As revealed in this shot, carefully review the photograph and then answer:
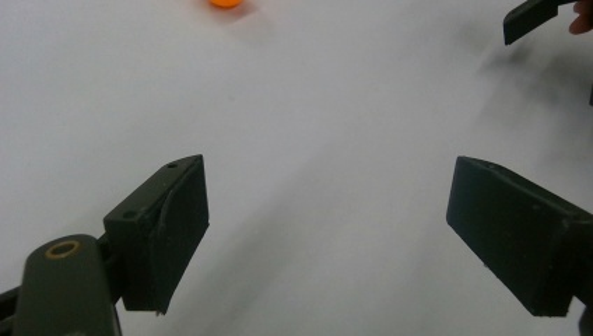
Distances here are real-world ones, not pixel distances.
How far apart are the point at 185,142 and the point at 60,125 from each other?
6.5 cm

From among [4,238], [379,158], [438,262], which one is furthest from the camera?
[379,158]

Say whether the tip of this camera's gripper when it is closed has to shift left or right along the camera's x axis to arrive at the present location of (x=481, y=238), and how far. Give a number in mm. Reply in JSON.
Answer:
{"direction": "right", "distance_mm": 44}

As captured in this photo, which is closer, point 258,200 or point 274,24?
point 258,200

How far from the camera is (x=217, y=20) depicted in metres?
0.225

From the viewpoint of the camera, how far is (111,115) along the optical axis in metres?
0.170

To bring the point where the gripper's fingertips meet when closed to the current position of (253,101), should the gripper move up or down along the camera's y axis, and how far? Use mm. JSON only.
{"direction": "up", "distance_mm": 44}

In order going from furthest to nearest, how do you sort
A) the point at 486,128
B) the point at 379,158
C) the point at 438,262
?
1. the point at 486,128
2. the point at 379,158
3. the point at 438,262

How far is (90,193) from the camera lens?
0.481 feet

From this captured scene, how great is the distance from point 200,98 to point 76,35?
0.094 meters

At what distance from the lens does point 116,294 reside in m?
0.066

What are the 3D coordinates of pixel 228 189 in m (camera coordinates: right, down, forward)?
(-0.036, 0.011, 0.161)

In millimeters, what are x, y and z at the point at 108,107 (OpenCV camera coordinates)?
(-108, -35, 172)

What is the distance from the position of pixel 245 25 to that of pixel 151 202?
0.195 metres

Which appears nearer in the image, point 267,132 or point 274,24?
point 267,132

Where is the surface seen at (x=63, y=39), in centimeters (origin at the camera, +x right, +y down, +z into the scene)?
(-14.8, -8.1, 19.1)

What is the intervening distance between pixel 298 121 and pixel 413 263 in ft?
0.345

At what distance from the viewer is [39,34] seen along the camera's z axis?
189 mm

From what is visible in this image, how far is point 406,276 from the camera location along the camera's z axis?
0.507 ft

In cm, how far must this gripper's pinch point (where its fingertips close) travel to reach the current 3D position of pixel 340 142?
8.2

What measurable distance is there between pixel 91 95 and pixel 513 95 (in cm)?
30.6

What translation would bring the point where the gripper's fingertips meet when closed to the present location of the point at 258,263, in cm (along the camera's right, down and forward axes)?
(-2.8, 4.4, 3.3)

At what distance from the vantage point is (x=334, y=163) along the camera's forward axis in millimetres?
181

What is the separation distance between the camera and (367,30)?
0.255 meters

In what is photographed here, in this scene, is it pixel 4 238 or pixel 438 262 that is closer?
pixel 4 238

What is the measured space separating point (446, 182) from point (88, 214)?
0.651ft

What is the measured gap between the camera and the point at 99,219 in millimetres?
142
